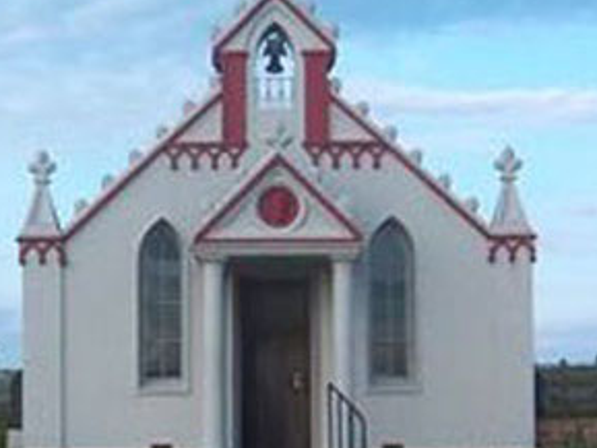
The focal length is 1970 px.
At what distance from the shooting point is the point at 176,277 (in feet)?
81.7

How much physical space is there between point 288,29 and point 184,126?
1.81 meters

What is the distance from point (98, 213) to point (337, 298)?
3331 mm

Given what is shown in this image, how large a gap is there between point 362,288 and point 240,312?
5.24 feet

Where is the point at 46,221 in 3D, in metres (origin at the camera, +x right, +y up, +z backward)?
(-3.17, 0.03, -24.67)

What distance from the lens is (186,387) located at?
969 inches

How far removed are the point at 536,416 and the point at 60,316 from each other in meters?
6.18

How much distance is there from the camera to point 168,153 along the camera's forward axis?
24.8 meters

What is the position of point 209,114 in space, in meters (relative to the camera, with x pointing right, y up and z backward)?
(-1.12, 1.38, -24.90)

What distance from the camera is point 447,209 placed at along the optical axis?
82.1 ft

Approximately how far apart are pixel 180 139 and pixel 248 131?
0.87 metres

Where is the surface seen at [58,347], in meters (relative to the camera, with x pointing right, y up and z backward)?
(-3.01, -1.56, -24.64)

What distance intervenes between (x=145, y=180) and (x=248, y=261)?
5.76ft

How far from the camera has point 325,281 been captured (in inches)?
972

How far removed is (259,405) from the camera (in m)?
25.1

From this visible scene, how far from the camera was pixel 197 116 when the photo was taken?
81.4 ft

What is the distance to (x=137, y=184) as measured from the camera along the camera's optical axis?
81.4 ft

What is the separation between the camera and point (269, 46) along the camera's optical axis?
987 inches
